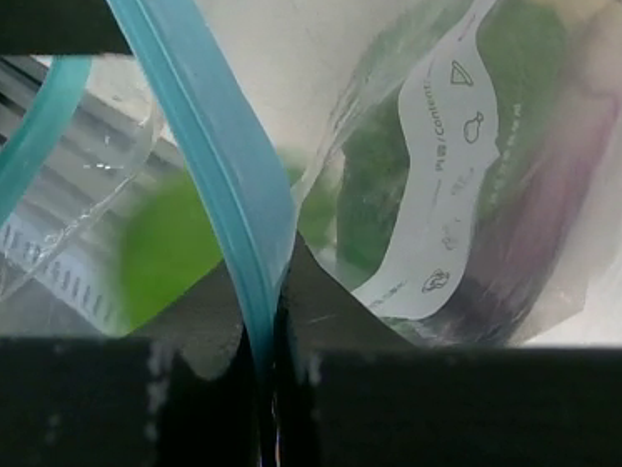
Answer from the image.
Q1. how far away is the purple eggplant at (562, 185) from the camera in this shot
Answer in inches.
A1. 12.2 in.

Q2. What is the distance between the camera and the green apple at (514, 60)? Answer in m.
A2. 0.307 m.

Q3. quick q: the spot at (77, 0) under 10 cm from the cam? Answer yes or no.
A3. No.

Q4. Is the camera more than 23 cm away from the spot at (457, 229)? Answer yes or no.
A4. Yes.

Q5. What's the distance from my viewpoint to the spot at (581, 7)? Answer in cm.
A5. 29.0 cm.

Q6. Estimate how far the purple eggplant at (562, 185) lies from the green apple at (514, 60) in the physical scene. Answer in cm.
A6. 6.3 cm.

